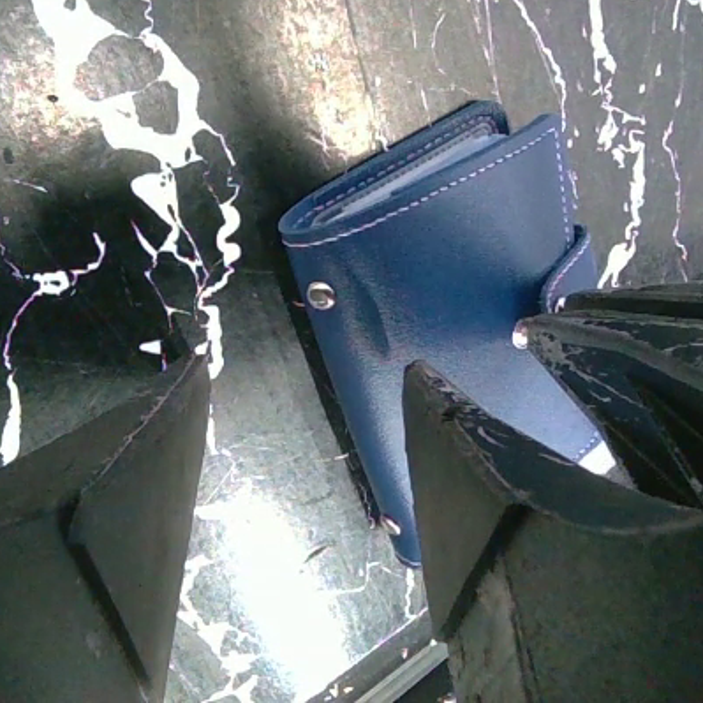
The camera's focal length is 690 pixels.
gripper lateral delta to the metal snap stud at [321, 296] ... Right 0.4 cm
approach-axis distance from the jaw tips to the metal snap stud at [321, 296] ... 1.6 cm
